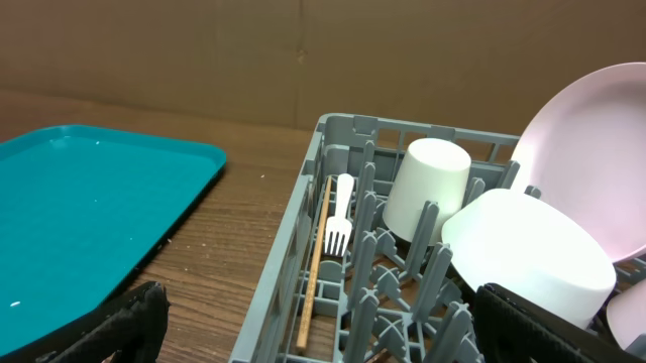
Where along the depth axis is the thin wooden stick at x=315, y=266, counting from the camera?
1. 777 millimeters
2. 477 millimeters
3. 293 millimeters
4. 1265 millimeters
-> 3
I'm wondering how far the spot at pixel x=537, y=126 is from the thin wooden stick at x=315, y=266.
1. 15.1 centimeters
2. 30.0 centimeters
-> 2
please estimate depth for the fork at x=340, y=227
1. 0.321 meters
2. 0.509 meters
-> 1
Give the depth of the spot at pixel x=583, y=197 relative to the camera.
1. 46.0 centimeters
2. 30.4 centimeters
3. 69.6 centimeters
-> 2
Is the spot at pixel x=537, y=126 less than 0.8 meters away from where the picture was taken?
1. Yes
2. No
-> 1
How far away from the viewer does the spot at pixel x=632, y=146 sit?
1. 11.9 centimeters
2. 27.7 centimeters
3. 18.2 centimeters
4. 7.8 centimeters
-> 2
